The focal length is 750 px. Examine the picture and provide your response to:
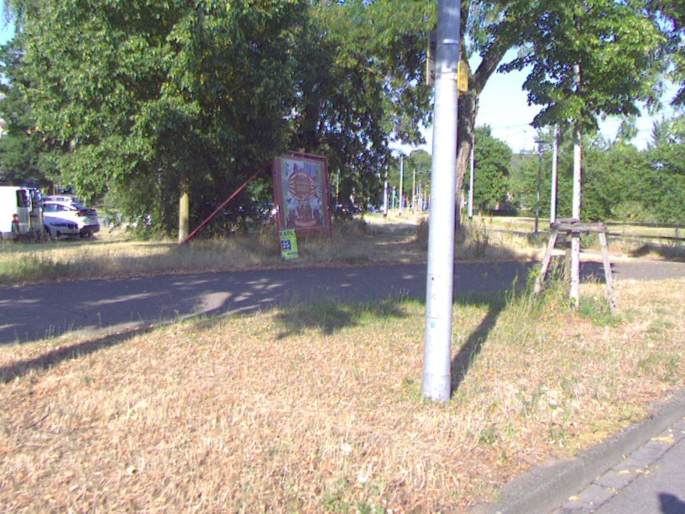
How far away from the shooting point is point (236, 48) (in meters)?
13.8

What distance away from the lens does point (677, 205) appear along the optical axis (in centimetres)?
6008

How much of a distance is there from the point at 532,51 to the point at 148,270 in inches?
278

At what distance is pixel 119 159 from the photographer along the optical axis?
15332 millimetres

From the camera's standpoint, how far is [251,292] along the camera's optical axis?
11.0 meters

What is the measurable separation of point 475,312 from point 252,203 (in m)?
17.9

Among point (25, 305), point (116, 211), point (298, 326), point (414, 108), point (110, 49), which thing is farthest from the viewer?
point (414, 108)

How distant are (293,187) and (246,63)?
3.25 metres

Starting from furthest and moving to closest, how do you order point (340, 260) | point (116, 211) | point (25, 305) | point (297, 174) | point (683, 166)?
1. point (683, 166)
2. point (116, 211)
3. point (297, 174)
4. point (340, 260)
5. point (25, 305)

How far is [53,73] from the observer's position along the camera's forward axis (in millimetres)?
13633

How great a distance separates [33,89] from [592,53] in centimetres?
1205

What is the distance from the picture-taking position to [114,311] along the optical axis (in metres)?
8.95

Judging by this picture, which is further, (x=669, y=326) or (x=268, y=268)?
(x=268, y=268)

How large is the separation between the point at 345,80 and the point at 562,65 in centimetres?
1321

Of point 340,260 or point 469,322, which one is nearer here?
point 469,322

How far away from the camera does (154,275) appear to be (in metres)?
12.3

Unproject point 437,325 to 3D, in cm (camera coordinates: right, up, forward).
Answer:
(106, -74, 862)

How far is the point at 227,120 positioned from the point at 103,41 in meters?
2.97

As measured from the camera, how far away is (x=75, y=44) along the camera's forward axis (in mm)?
14201

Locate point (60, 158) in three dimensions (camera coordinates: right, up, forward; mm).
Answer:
(-5935, 1985, 15215)

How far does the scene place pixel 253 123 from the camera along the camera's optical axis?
1555 cm

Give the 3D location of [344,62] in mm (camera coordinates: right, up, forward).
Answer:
(51, 5583, 21963)

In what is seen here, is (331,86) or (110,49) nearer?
(110,49)
